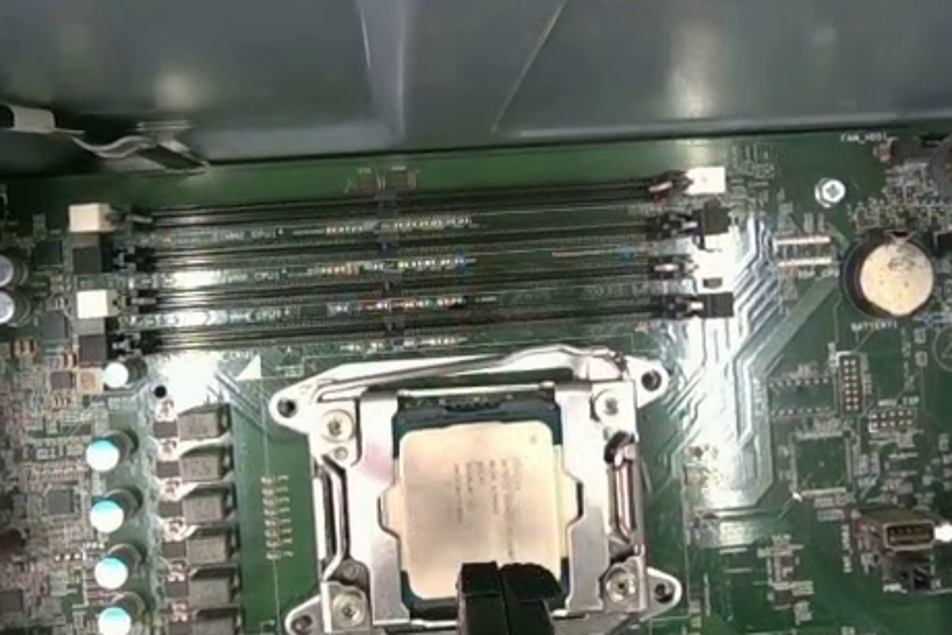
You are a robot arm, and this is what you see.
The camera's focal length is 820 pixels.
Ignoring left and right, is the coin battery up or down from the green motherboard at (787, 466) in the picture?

up

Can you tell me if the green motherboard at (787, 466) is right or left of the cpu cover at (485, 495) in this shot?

right

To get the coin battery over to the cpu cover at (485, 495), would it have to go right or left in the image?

left

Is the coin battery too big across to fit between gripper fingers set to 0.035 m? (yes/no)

no

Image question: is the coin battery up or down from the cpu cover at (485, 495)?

up

